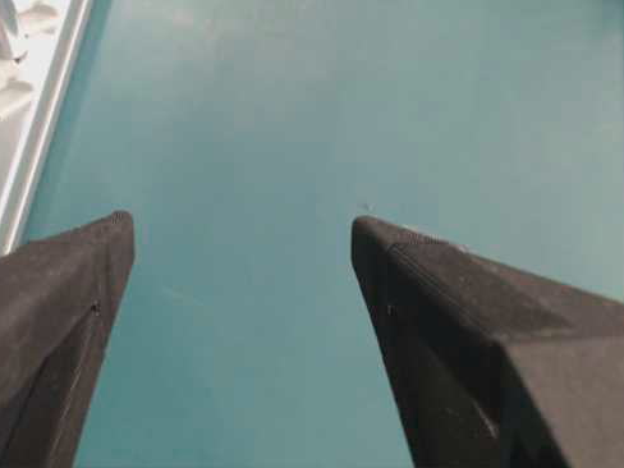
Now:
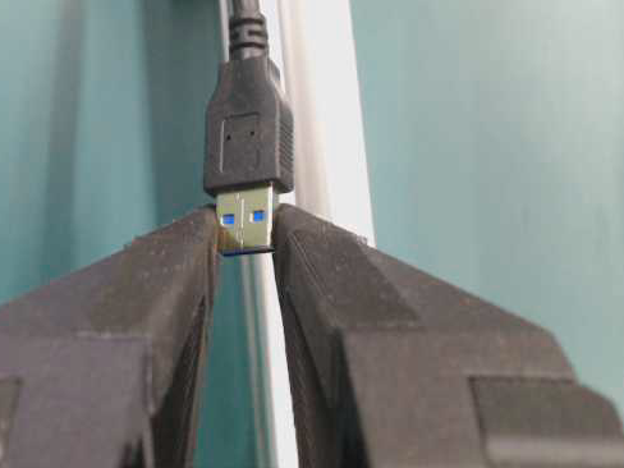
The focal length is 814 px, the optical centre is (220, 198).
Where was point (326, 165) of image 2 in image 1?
out of view
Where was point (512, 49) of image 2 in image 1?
out of view
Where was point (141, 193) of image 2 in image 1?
out of view
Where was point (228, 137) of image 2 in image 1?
out of view
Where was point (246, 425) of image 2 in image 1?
out of view
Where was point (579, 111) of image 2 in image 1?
out of view
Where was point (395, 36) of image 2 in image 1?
out of view
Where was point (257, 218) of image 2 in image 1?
out of view
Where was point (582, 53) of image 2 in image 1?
out of view
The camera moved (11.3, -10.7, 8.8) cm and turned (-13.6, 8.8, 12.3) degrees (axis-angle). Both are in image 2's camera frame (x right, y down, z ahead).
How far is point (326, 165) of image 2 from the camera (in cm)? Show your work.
In image 1: out of view, so can't triangulate
Depth by eye ≈ 22.3 cm
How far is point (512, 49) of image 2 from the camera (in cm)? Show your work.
In image 1: out of view, so can't triangulate
Depth by eye ≈ 24.4 cm
